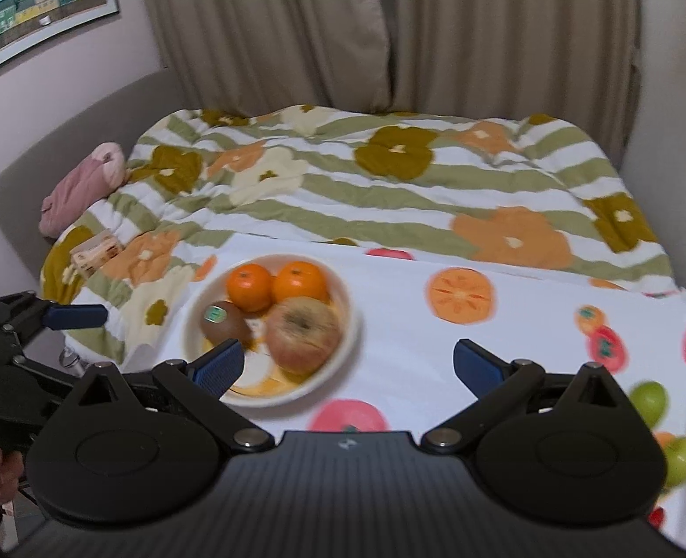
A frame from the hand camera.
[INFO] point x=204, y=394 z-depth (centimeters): 7.3
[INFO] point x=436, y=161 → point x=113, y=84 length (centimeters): 142.7
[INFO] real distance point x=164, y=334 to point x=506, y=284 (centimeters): 42.8
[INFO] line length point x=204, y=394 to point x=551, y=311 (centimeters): 37.7
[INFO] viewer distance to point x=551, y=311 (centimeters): 32.7
